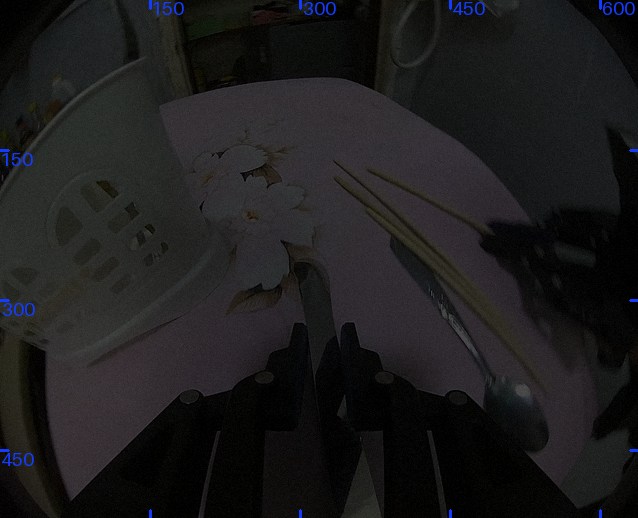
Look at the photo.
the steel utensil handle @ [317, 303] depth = 5.4 inches
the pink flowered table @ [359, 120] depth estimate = 9.9 inches
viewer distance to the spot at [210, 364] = 4.5 inches
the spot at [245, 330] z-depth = 4.9 inches
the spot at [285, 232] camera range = 6.4 inches
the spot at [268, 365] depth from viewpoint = 3.5 inches
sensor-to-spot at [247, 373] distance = 4.4 inches
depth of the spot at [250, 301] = 5.2 inches
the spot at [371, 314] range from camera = 5.2 inches
